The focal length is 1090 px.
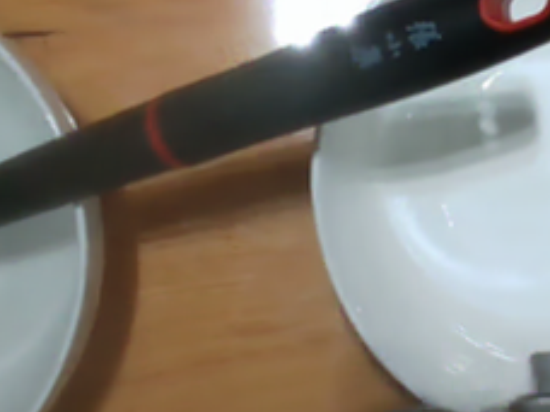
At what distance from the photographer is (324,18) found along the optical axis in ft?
1.396

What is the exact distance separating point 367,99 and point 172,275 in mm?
164

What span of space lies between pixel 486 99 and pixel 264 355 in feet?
0.425

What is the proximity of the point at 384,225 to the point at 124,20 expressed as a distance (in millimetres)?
128

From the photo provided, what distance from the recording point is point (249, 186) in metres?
0.428

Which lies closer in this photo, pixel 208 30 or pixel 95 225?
pixel 95 225

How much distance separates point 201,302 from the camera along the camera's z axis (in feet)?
1.412

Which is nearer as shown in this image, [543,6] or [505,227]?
[543,6]

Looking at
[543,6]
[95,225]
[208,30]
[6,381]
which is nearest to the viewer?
[543,6]

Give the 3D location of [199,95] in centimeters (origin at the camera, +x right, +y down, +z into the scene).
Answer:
(-2.1, -3.1, 30.9)

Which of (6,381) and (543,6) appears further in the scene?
(6,381)

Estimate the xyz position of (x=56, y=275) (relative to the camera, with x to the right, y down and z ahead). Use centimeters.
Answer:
(-7.4, 2.4, 39.9)

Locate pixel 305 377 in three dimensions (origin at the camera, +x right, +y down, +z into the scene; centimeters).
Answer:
(1.2, 6.5, 42.8)

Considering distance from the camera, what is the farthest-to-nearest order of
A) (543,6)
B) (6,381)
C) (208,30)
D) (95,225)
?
(208,30)
(6,381)
(95,225)
(543,6)

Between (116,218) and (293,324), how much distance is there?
0.078 m

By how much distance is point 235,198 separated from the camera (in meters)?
0.429

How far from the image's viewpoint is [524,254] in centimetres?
41.1

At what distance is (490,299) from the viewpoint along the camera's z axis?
1.344 ft

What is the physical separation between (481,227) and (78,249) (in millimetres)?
150

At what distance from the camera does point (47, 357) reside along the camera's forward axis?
0.389 m

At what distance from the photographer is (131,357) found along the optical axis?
1.421 feet

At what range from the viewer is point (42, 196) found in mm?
340

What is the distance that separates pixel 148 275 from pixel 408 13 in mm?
191
